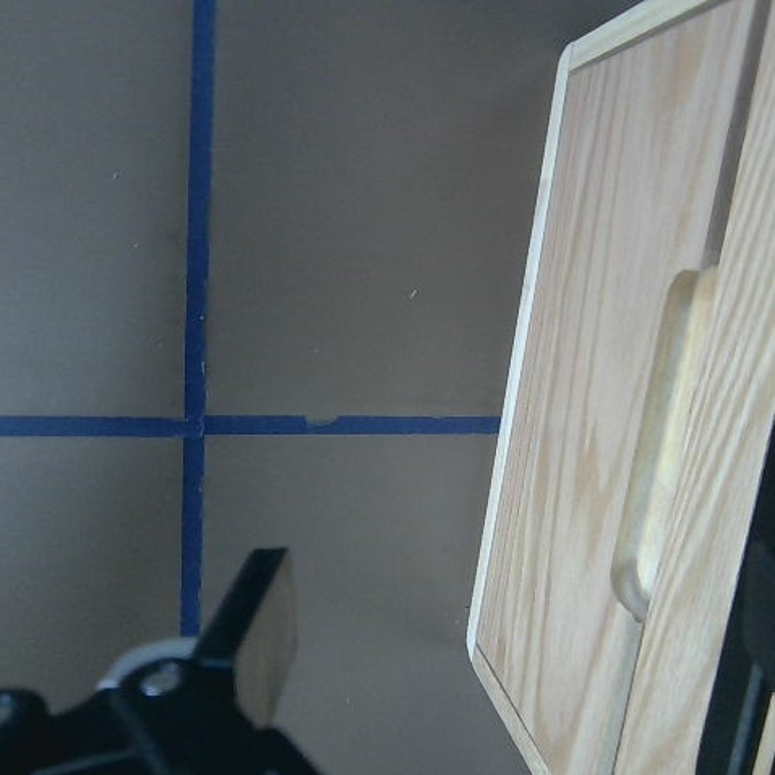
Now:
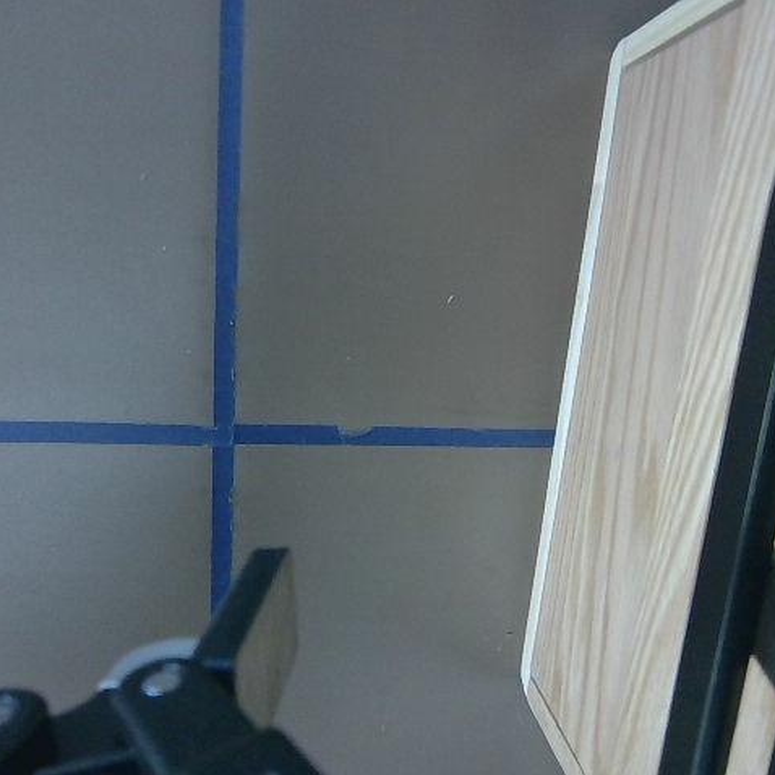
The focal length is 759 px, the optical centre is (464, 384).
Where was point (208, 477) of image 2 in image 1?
[179, 467]
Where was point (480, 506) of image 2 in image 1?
[440, 488]
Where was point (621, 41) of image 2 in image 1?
[569, 45]
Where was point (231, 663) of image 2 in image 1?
on the gripper
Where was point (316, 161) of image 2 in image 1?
[279, 162]
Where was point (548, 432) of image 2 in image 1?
[498, 417]
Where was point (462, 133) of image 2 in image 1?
[418, 135]
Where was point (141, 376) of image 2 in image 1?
[112, 371]
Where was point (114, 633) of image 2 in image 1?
[89, 619]
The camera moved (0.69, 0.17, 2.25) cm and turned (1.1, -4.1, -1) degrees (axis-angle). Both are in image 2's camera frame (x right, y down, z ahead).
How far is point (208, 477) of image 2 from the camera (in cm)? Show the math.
Same point in image 1: (179, 467)
Lens distortion: small
With the camera's turn undone = (179, 467) rotated by (-1.1, 4.1, 1) degrees = (237, 475)
Disparity in x = 237 - 208 = 29 px
Pixels from centre = 237 - 464 = -227 px
Depth = (focal length * move right - pixels from centre * move ahead) / disparity = (759 * 0.69 - (-227) * 2.25) / 29 = (523.71 - (-510.75)) / 29 = 1034.46 / 29 = 35.7 cm
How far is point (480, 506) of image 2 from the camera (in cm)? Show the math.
Same point in image 1: (440, 488)
Lens distortion: small
With the camera's turn undone = (440, 488) rotated by (-1.1, 4.1, 1) degrees = (492, 503)
Disparity in x = 492 - 480 = 12 px
Pixels from centre = 492 - 464 = 28 px
Depth = (focal length * move right - pixels from centre * move ahead) / disparity = (759 * 0.69 - 28 * 2.25) / 12 = (523.71 - 63) / 12 = 460.71 / 12 = 38.4 cm
